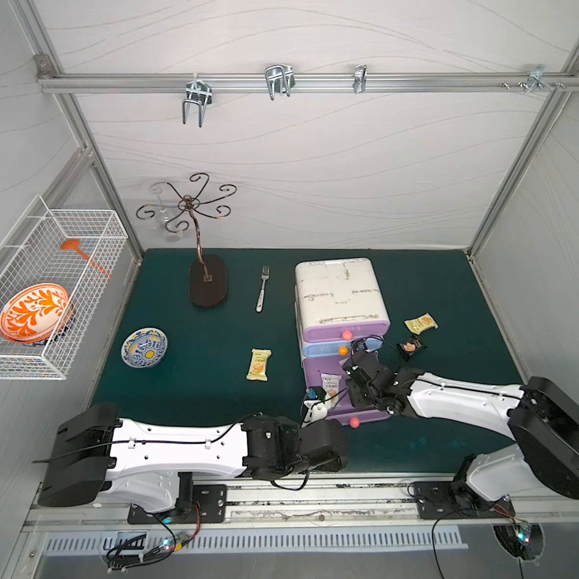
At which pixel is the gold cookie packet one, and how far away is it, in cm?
(258, 362), 94.8 cm
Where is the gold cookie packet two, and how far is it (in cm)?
(418, 325), 103.1 cm
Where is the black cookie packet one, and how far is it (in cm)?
(406, 350), 98.4 cm
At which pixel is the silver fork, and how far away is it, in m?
(265, 274), 1.162 m
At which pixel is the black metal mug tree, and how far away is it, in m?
(207, 278), 1.129 m
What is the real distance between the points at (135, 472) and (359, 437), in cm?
54.9
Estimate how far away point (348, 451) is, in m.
0.558
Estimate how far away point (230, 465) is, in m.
0.484
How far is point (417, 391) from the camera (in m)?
0.608
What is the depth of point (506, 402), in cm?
49.3
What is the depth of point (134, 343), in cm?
96.3
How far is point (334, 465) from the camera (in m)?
0.547
